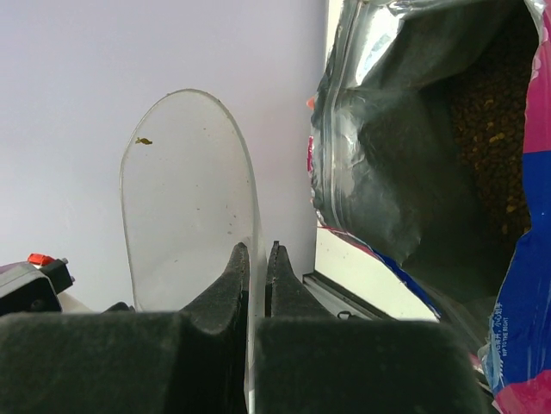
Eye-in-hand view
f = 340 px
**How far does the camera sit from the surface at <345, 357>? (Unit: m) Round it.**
0.03 metres

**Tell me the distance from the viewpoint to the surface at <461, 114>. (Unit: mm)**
331 millimetres

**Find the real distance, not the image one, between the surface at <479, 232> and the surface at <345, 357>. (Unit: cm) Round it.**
34 centimetres

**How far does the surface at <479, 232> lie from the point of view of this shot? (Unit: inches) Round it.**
12 inches

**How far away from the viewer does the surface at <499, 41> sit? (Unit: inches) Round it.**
12 inches

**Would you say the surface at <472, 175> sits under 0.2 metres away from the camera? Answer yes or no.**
no

